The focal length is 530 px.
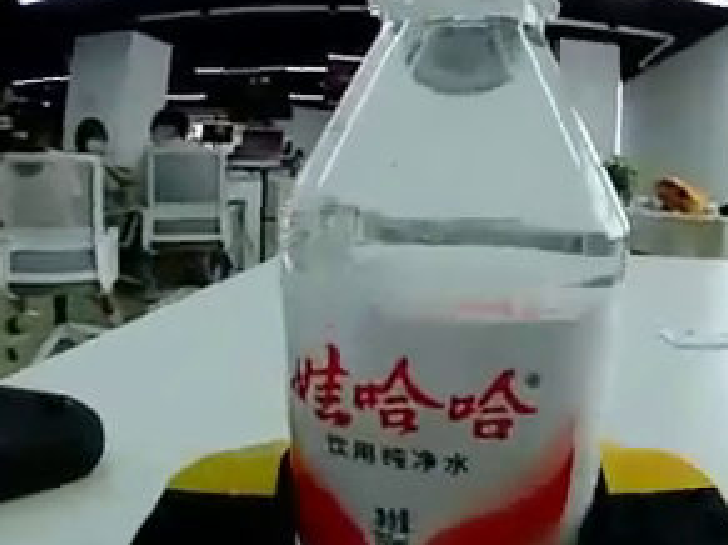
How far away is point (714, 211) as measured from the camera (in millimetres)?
3188

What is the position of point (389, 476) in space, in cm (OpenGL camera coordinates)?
(0.3, -3.0, -7.5)

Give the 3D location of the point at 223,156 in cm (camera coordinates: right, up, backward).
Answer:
(-86.5, 67.7, -309.1)

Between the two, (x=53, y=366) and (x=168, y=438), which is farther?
(x=53, y=366)

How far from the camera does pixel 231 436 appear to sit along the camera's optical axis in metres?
0.26

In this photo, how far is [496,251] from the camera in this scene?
0.07m

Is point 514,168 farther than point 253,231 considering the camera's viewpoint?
No

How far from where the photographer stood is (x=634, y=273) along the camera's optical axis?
747mm

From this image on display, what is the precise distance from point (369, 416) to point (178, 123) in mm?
3828

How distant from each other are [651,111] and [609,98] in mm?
560

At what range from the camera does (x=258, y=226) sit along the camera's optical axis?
3977 millimetres

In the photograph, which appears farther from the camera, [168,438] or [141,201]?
[141,201]

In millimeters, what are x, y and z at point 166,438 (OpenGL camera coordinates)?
(-101, -85, -245)

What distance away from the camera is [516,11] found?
77 millimetres

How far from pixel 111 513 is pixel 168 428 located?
3.13 inches

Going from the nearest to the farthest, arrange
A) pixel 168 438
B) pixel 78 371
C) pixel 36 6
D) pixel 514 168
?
pixel 514 168 < pixel 168 438 < pixel 78 371 < pixel 36 6

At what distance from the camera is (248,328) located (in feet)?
1.43

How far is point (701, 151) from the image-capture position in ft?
14.77

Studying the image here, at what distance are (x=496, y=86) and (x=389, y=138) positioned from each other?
0.061 ft

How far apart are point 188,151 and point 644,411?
10.141 feet

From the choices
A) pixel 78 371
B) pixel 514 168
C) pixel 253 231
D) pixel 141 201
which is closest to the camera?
pixel 514 168

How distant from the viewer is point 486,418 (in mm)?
71

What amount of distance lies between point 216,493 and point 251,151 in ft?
13.33
